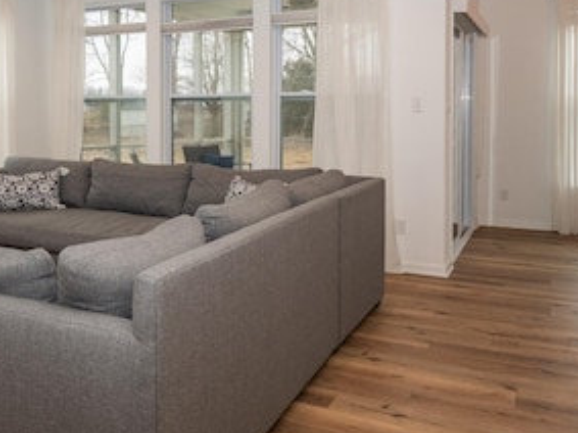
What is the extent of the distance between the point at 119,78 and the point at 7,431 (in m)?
4.98

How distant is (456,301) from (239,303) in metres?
2.80

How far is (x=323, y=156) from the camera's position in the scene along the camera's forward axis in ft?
18.4

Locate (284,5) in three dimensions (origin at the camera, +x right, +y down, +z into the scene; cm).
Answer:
(-5, -179, 581)

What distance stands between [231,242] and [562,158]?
582 cm

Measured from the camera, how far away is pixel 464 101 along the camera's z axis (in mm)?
6520

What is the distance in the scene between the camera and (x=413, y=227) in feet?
18.2

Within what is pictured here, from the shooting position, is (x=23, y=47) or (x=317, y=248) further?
(x=23, y=47)

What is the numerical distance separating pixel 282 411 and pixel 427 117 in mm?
3186

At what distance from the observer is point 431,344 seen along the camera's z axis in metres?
3.89

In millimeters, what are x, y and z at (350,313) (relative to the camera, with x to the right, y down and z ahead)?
(298, 505, 3777)

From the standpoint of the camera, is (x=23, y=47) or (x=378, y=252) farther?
(x=23, y=47)

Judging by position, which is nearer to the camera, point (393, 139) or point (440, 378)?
point (440, 378)

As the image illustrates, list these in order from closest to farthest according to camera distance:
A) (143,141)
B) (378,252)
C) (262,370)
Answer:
(262,370), (378,252), (143,141)

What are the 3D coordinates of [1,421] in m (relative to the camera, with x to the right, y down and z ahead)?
(-0.84, 0.60, 1.90)

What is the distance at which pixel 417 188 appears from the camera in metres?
5.50

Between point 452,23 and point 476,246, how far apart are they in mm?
2158

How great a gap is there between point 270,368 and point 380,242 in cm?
198

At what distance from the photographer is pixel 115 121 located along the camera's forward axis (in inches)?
254

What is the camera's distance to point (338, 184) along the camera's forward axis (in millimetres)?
3913

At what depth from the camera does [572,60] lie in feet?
23.5

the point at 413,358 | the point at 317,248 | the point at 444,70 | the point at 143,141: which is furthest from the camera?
the point at 143,141

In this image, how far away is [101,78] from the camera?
6.43 metres
